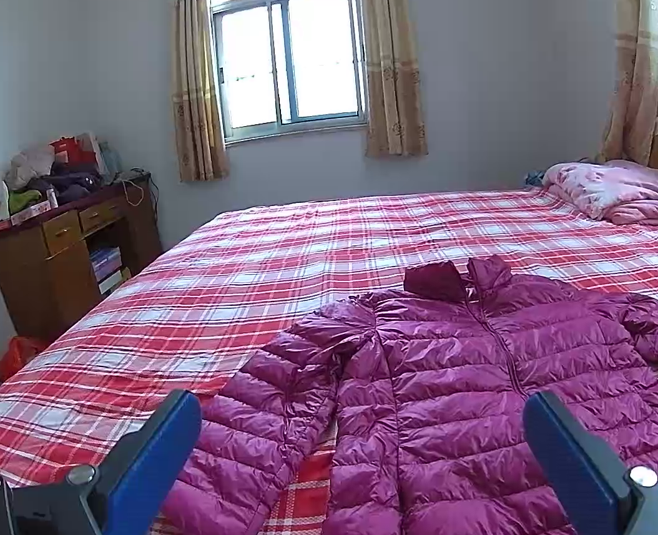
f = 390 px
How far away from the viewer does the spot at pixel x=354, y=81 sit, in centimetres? It's roughly 228.8 centimetres from the lens.
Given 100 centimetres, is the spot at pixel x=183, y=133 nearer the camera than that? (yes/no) No.
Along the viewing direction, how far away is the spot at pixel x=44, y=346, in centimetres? Somewhere near 165.1 centimetres.
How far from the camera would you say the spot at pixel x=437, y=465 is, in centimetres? 30.8 centimetres.
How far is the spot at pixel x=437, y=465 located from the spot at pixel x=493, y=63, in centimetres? That's roughly 246.0 centimetres.
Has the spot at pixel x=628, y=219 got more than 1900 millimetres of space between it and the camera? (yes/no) No.
